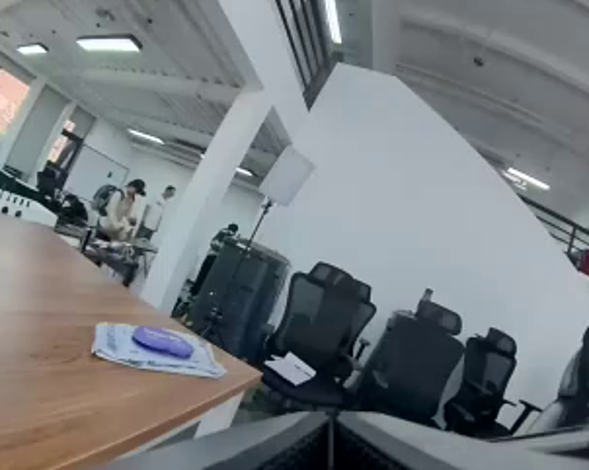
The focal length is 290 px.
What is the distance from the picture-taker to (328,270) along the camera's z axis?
2.071 m

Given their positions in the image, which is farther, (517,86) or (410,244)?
(517,86)

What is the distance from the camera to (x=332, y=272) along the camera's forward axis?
207.0cm

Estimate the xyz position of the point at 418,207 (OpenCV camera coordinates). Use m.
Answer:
(1.296, -0.306, 2.943)

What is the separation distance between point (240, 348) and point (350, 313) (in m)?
0.965

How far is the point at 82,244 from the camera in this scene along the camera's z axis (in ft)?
5.405

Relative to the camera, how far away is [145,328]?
0.483m

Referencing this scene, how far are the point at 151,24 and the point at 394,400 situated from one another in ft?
13.335

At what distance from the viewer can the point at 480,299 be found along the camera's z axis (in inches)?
101.52

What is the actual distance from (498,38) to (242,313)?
217.08 inches

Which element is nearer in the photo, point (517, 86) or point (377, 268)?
point (377, 268)

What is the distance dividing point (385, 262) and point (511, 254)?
1.396m

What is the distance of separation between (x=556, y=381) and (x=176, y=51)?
556.2cm

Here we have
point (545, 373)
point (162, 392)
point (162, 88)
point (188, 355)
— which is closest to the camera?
point (162, 392)

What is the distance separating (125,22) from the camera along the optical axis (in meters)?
2.724

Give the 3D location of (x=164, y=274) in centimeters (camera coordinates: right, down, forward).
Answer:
(-110.5, 31.6, 242.2)

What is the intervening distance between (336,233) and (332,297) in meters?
1.130

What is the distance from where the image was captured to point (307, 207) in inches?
125.61

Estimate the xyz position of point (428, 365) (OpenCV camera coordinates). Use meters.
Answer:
(0.881, 0.868, 1.718)

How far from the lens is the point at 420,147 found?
3.118m

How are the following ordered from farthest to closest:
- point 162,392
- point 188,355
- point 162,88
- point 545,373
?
point 162,88, point 545,373, point 188,355, point 162,392

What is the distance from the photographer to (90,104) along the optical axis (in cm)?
535.2

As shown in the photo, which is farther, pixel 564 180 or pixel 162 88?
pixel 564 180
